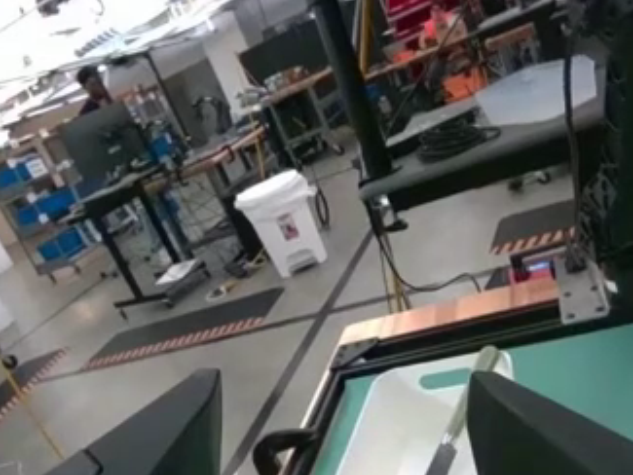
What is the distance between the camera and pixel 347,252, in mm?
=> around 4000 millimetres
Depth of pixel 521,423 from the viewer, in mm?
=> around 85 millimetres
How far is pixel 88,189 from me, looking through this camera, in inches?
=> around 171.6 inches
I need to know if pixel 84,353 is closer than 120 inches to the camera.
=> nope
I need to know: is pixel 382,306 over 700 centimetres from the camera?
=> nope
